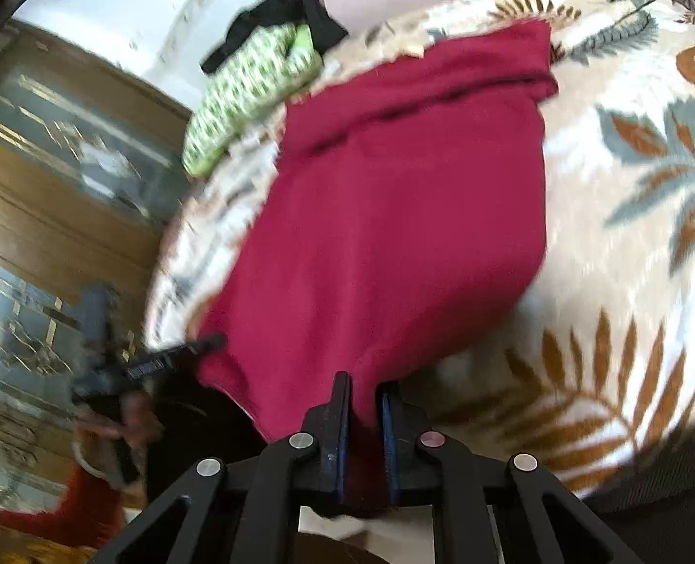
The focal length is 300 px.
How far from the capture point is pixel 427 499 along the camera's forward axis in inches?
2.34

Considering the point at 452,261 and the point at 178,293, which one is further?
the point at 178,293

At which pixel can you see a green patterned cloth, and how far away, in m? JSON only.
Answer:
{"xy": [248, 100], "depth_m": 0.595}

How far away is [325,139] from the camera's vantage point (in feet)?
1.08

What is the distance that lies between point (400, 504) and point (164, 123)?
1526mm

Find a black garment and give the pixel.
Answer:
[278, 17]

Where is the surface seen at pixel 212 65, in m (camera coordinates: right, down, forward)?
(-0.385, -0.625, 0.632)

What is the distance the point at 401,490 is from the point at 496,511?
0.03m

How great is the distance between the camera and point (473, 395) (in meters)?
0.13

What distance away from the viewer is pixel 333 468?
67 millimetres

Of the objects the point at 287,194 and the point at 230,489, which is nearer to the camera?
the point at 230,489

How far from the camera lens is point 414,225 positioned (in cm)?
17.9

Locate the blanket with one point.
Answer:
[649, 251]

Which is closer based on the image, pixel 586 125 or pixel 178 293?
pixel 586 125

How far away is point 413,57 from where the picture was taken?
1.073 feet

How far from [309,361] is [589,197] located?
0.20 meters

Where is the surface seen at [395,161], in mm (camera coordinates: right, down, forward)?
(37, -95, 223)

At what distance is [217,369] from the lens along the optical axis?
0.25 metres

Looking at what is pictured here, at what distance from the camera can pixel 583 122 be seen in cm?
14.1

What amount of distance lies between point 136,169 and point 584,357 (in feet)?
4.73
